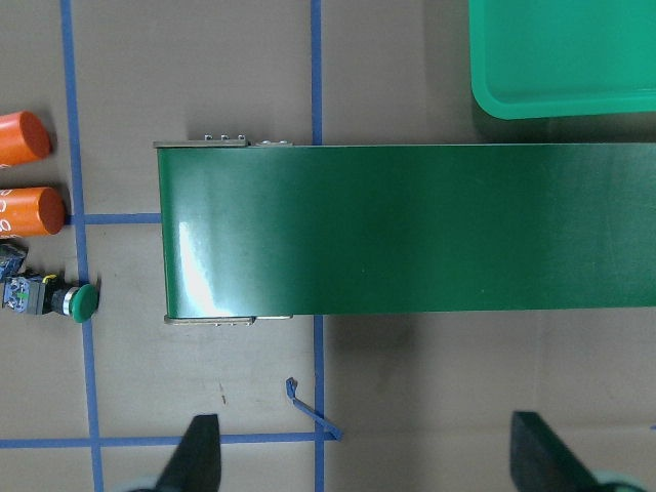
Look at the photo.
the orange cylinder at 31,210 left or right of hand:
left
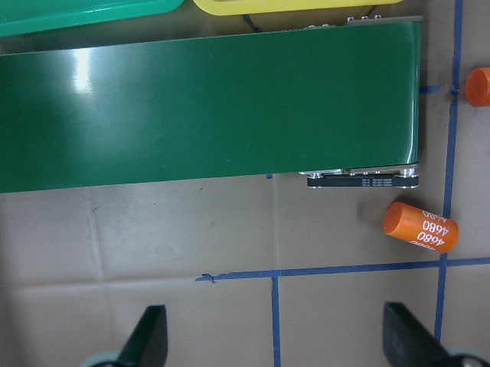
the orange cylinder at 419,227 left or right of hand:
right
